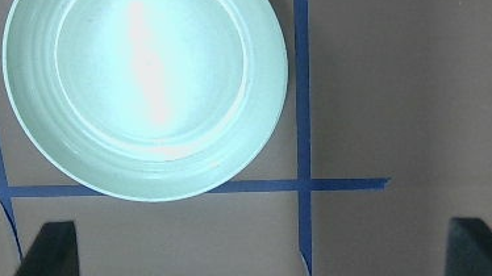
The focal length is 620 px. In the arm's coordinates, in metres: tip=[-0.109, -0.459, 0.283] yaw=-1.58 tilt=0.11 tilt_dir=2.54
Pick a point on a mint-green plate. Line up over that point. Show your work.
Mint-green plate: pixel (144, 62)
Going straight down, the gripper lands at: (267, 26)
Error right in the picture ≈ -0.088 m
Error up in the picture ≈ -0.029 m
Picture right, in the arm's axes = (cos(yaw), sin(yaw)) = (cos(-1.58), sin(-1.58)) = (-0.009, -1.000)
Picture up, in the arm's axes = (-sin(yaw), cos(yaw)) = (1.000, -0.009)
Move = error right × picture right + error up × picture up = -0.088 × (-0.009, -1.000) + (-0.029) × (1.000, -0.009) = (-0.028, 0.088) m
Goal = tip + move = (-0.109, -0.459) + (-0.028, 0.088) = (-0.137, -0.371) m
Length of the move = √((-0.028)² + 0.088²) = 0.092 m
Lined up to begin with (within 0.02 m)? 0.092 ≥ 0.02, so no
